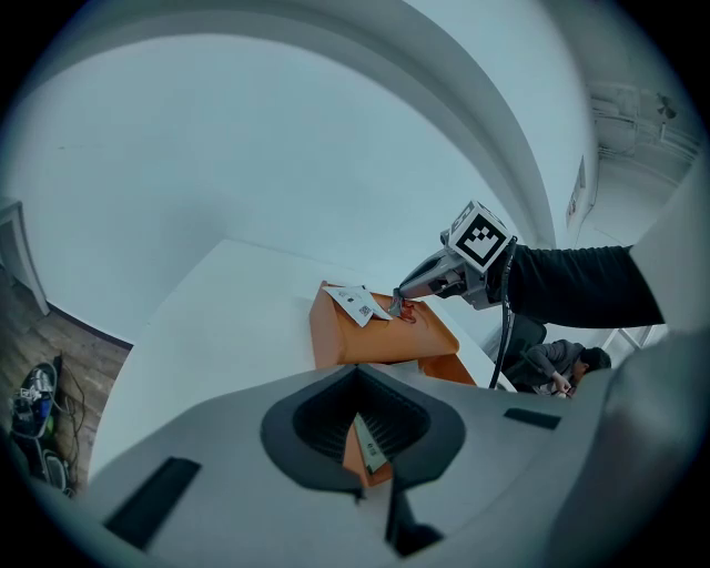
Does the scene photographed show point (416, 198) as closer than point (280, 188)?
No

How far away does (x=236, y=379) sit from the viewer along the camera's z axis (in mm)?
156

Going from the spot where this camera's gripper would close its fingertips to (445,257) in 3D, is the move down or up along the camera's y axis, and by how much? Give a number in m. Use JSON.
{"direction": "up", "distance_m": 0.096}

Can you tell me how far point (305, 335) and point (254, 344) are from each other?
0.083 metres

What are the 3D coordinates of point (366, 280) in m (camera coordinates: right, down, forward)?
(0.038, -0.013, 0.573)

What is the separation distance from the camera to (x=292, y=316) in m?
0.286

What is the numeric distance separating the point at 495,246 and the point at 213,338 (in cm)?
38.8

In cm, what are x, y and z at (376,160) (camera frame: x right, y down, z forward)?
(6.1, -35.9, 41.9)

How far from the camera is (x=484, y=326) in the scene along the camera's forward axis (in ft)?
4.176

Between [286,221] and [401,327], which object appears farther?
[286,221]

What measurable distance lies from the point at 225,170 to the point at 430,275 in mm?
534

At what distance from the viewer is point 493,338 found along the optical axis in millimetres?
1433

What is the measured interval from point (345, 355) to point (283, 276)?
0.276 m

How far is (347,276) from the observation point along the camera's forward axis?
52.5 cm

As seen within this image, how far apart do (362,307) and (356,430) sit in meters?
0.151

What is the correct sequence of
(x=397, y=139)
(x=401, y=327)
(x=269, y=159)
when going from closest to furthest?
(x=401, y=327) < (x=269, y=159) < (x=397, y=139)

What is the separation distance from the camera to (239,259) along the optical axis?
350 millimetres

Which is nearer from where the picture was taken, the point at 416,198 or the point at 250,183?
the point at 250,183

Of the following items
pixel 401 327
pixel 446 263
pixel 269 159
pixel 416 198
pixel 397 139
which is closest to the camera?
pixel 446 263

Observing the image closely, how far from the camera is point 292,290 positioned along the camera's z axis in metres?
0.348

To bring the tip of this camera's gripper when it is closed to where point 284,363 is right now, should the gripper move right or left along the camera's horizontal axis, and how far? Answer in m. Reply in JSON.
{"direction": "left", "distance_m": 0.105}

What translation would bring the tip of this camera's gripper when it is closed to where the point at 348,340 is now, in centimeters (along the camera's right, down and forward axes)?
(-1.6, 1.4, 8.3)

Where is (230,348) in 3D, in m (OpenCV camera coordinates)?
(-0.165, 0.086, 0.182)

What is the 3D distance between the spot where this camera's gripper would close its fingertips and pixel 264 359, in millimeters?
163

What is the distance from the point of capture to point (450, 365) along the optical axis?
0.885ft

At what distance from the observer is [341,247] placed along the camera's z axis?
1.761ft

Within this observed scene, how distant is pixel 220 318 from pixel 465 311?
1.277m
